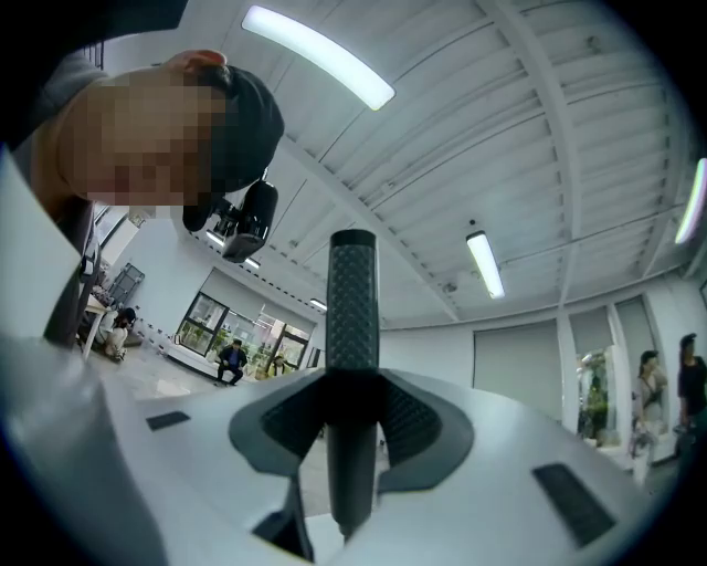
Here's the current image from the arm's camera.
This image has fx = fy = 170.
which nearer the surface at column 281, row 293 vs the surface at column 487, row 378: the surface at column 487, row 378
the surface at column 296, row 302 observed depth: 15.8 ft
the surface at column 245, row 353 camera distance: 12.3 ft
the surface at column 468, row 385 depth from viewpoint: 7.6 ft
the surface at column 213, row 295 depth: 11.6 ft
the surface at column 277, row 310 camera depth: 15.0 ft
